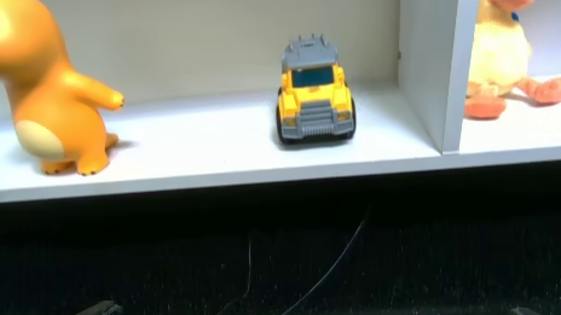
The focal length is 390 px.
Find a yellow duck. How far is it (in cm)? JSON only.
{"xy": [499, 46], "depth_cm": 33.3}
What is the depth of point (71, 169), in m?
0.344
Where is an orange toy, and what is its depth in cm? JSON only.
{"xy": [5, 38], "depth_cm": 25.5}
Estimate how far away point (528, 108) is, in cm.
34.3
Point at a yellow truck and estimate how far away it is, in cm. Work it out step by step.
Position in the image: (317, 109)
Opposite edges: (278, 92), (345, 86)
Size in pixels = √((345 − 278)² + (92 − 86)²) = 67 px
Actual size ≈ 5.3 cm
Distance from the camera = focal length × actual size / size in pixels = 390 × 5.3 / 67 = 30.9 cm
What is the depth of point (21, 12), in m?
0.261
